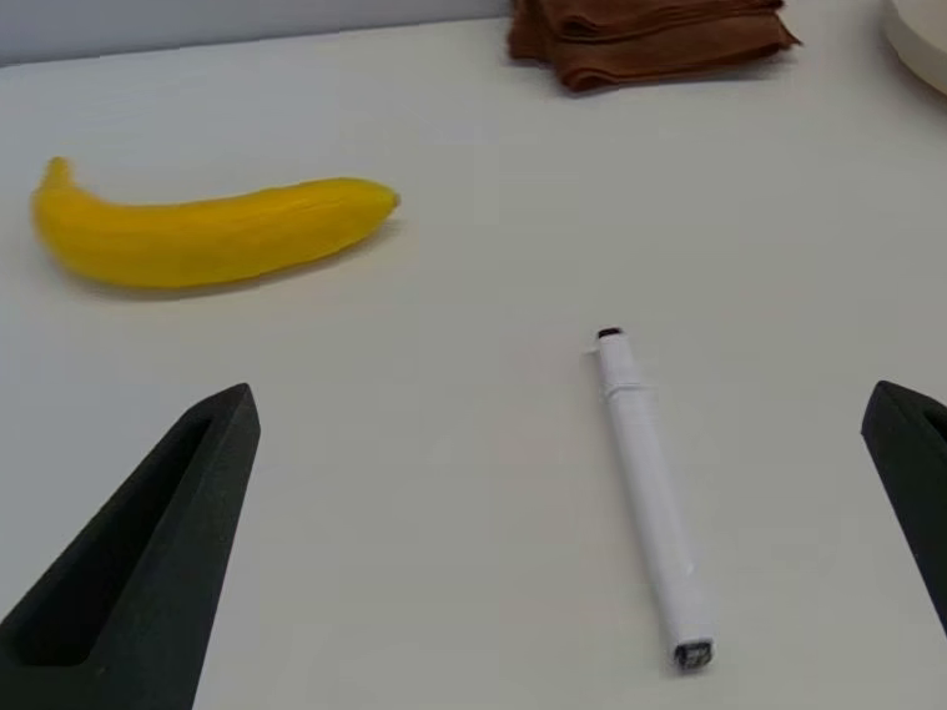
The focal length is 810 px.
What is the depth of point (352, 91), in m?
0.504
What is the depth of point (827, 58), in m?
0.507
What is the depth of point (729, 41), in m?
0.485
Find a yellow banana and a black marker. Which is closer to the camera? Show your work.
Yellow banana: at (200, 232), depth ≈ 38.3 cm
Black marker: at (653, 494), depth ≈ 31.9 cm
Depths: 31.9 < 38.3
Closer to the camera: black marker
